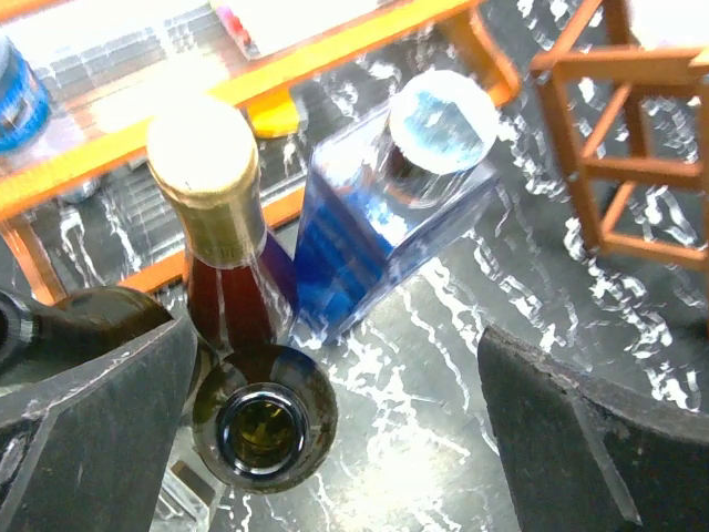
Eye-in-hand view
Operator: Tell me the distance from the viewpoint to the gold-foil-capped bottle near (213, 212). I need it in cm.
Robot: It's 13.0 centimeters away.
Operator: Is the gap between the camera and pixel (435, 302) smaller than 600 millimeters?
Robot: yes
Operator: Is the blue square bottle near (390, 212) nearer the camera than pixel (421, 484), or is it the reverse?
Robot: The blue square bottle near (390, 212) is closer.
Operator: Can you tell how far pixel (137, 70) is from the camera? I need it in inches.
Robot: 12.2 inches, roughly.
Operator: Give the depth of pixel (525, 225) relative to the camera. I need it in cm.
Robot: About 49.7 centimeters.
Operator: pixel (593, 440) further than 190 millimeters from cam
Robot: no
